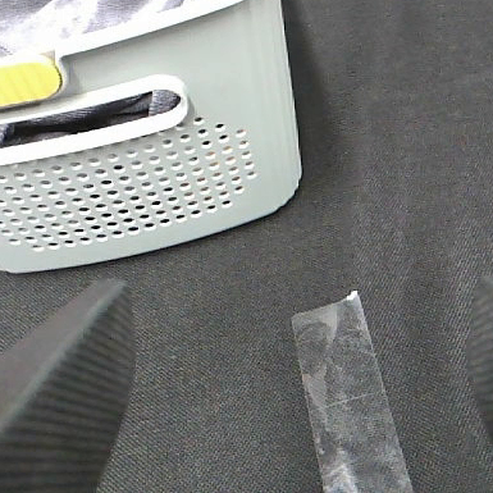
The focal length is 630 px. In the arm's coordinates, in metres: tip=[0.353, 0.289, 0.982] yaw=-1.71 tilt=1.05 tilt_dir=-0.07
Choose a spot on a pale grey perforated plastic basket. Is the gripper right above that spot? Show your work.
Pale grey perforated plastic basket: at (187, 173)
Where the gripper would land: below the picture
Gap right in the picture ≈ -0.081 m
Gap up in the picture ≈ 0.173 m
Picture right, in the arm's axes = (cos(yaw), sin(yaw)) = (cos(-1.71), sin(-1.71)) = (-0.139, -0.990)
Picture up, in the arm's axes = (-sin(yaw), cos(yaw)) = (0.990, -0.139)
Move = gap right · picture right + gap up · picture up = -0.081 · (-0.139, -0.990) + 0.173 · (0.990, -0.139) = (0.183, 0.056) m
Goal = tip + move = (0.353, 0.289) + (0.183, 0.056) = (0.536, 0.345) m
Distance to move = √(0.183² + 0.056²) = 0.191 m
Lined up (within 0.02 m)? 0.191 ≥ 0.02, so no
